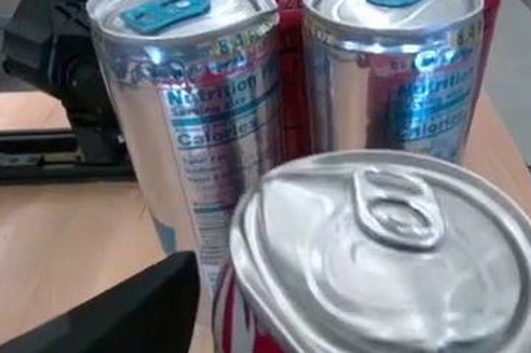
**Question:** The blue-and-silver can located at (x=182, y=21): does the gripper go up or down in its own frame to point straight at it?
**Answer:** Up

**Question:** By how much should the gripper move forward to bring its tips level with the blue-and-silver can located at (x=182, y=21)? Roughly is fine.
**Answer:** 0.05 m

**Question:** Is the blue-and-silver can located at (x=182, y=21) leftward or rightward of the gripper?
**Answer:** Left

